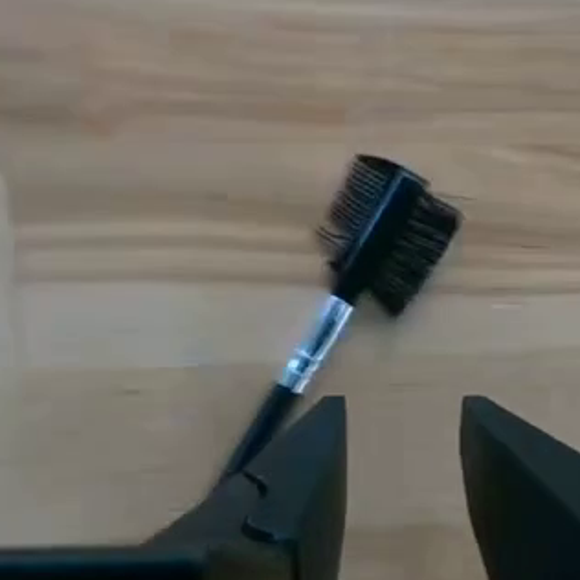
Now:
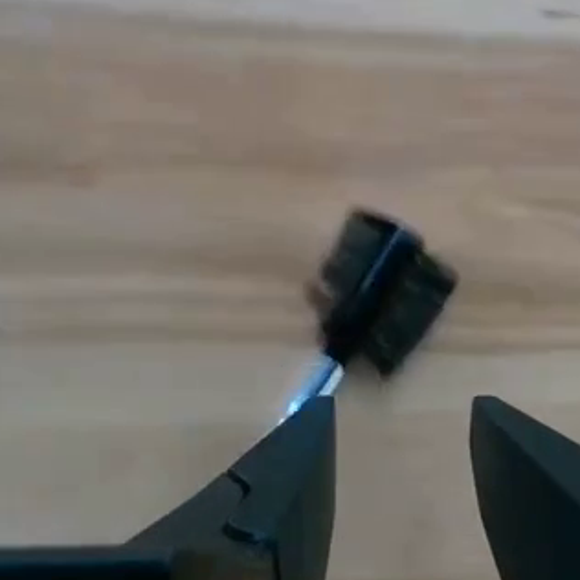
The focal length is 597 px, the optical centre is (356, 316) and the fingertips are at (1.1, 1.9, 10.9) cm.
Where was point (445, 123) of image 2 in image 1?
[443, 72]
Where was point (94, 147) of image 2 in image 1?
[108, 98]
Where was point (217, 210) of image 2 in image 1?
[226, 155]
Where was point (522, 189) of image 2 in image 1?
[521, 135]
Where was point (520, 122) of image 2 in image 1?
[516, 70]
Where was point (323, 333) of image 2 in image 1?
[332, 274]
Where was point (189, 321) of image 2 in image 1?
[201, 264]
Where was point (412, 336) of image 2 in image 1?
[418, 277]
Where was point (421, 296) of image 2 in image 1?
[425, 237]
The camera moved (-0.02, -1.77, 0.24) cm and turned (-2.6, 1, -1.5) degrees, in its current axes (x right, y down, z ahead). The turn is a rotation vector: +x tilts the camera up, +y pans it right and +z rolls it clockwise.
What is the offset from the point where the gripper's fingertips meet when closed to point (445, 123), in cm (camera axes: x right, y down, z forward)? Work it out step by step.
In image 1: (443, 72)
Lens distortion: small
With the camera's turn undone = (443, 72) rotated by (2.6, -1, 1.5) degrees = (441, 43)
Shift in y = 43 - 123 = -80 px
Pixels from centre = 43 - 316 = -273 px
Depth = (focal length · move down - pixels from centre · move ahead) / shift = (597 · (-1.77) - (-273) · 0.24) / (-80) = (-1056.69 - (-65.52)) / (-80) = -991.17 / (-80) = 12.4 cm
Right of the camera = (x - centre x) · depth / focal length = (445 - 356) · 12.4 / 597 = 1.8 cm
Down from the camera = (y - centre y) · depth / focal length = (123 - 316) · 12.4 / 597 = -4.0 cm
Offset = (right, down, depth) - fingertips = (1.8, -4.0, 12.4) - (1.1, 1.9, 10.9) = (0.7, -5.9, 1.5) cm
Between the fingers? no
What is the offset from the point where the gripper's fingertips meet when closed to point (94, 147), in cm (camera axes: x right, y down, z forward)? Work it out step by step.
In image 1: (108, 98)
Lens distortion: small
With the camera's turn undone = (108, 98) rotated by (2.6, -1, 1.5) degrees = (97, 58)
Shift in y = 58 - 147 = -89 px
Pixels from centre = 58 - 316 = -258 px
Depth = (focal length · move down - pixels from centre · move ahead) / shift = (597 · (-1.77) - (-258) · 0.24) / (-89) = (-1056.69 - (-61.92)) / (-89) = -994.77 / (-89) = 11.2 cm
Right of the camera = (x - centre x) · depth / focal length = (94 - 356) · 11.2 / 597 = -4.9 cm
Down from the camera = (y - centre y) · depth / focal length = (147 - 316) · 11.2 / 597 = -3.2 cm
Offset = (right, down, depth) - fingertips = (-4.9, -3.2, 11.2) - (1.1, 1.9, 10.9) = (-6.0, -5.1, 0.3) cm
Between the fingers? no
